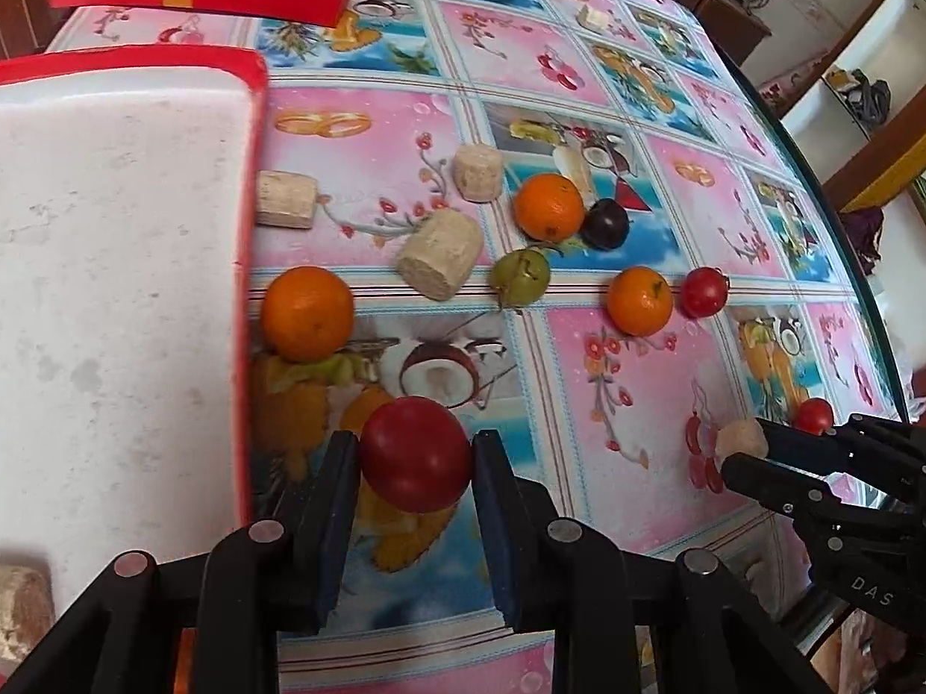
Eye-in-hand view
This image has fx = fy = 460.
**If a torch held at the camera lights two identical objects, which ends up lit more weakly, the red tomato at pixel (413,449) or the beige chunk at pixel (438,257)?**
the beige chunk

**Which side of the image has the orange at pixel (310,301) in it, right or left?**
left

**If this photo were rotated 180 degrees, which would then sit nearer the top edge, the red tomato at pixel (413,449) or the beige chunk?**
the red tomato

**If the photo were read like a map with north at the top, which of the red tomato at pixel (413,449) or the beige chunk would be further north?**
the beige chunk

